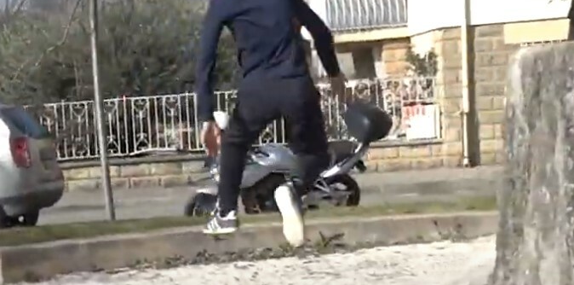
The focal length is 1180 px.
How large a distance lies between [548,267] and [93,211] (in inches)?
630

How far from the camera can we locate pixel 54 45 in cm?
2359

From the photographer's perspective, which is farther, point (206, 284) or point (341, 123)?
point (341, 123)

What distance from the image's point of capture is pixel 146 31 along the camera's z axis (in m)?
25.0

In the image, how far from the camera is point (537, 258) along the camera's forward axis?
3414 mm

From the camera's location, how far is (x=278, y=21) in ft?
16.4

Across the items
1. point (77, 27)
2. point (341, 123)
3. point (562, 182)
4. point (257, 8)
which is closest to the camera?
point (562, 182)

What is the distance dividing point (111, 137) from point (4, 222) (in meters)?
9.35

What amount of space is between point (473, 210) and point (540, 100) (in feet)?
22.3

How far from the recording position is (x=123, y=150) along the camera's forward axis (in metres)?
22.8

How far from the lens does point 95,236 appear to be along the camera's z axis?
9622mm

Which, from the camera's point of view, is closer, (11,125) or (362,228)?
(362,228)

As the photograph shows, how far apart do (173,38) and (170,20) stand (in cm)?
57

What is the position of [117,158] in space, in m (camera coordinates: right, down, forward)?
(-3.24, 0.30, 22.58)

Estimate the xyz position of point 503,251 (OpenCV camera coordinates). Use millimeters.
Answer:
(644, 323, 3552)

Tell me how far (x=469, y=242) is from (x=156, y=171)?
43.3 ft

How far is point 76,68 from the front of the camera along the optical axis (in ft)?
80.7

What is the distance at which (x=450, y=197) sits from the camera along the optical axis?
15.5 meters

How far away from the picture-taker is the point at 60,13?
24489 mm

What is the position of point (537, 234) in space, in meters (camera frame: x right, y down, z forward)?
(0.72, 0.26, 3.42)

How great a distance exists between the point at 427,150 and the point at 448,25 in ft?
8.37

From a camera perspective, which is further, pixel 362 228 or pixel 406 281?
pixel 362 228

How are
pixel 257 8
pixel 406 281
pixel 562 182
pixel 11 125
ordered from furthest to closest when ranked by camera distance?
1. pixel 11 125
2. pixel 406 281
3. pixel 257 8
4. pixel 562 182
